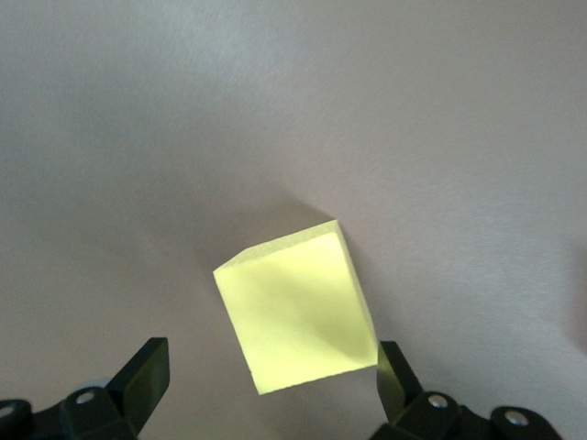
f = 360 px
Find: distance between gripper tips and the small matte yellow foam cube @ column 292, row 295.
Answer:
0.033 meters away.
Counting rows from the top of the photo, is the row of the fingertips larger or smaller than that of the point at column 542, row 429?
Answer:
The row number is smaller for the fingertips.
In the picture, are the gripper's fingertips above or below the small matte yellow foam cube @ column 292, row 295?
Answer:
In the picture, the gripper's fingertips are below the small matte yellow foam cube @ column 292, row 295.
